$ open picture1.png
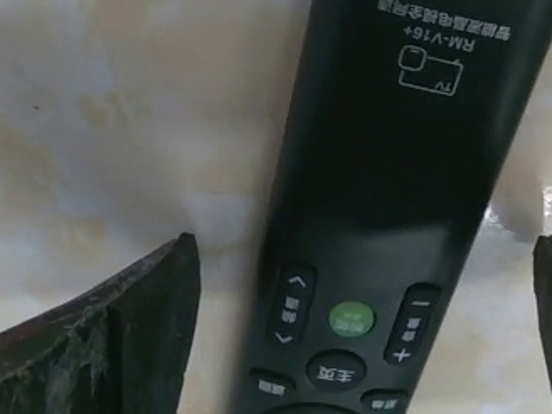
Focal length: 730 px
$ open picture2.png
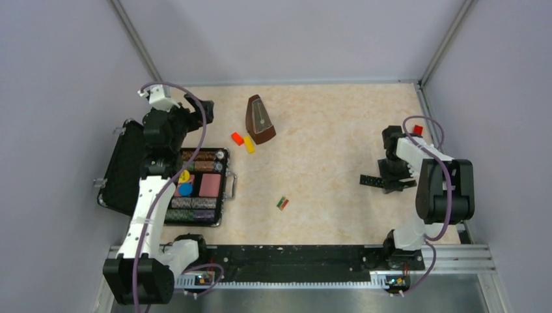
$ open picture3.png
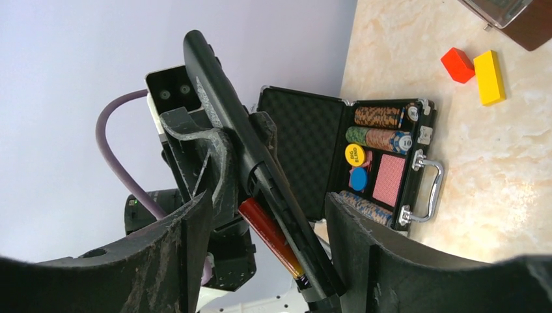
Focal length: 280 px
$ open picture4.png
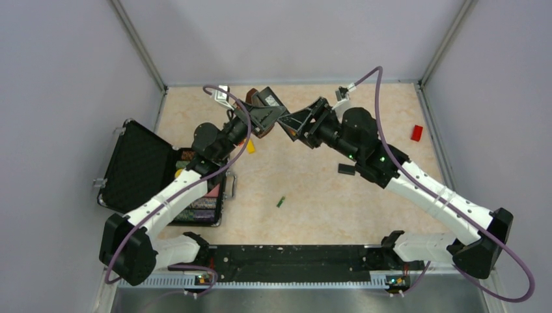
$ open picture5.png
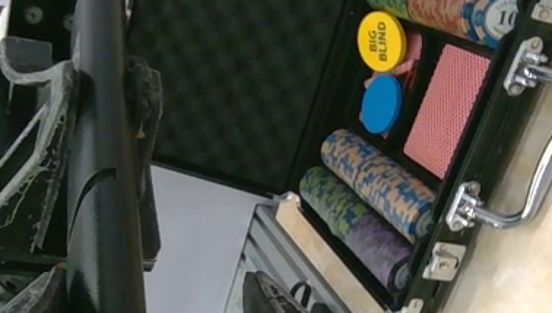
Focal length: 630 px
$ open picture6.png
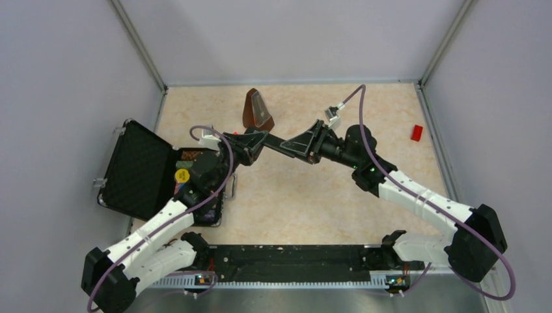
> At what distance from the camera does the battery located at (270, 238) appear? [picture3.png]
I'd estimate 0.128 meters.
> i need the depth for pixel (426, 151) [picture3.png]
Pixel (426, 151) sits about 0.471 meters away.
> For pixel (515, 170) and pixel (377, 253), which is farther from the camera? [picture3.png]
Pixel (515, 170) lies farther out.
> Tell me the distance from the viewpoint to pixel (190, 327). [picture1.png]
Close to 0.145 meters.
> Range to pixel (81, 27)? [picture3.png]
0.586 meters.
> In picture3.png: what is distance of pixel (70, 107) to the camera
0.599 meters.
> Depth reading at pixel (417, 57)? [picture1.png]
0.116 meters from the camera.
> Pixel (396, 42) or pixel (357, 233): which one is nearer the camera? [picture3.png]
Pixel (357, 233), it seems.
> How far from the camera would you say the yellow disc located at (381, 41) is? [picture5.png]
I'd say 0.559 meters.
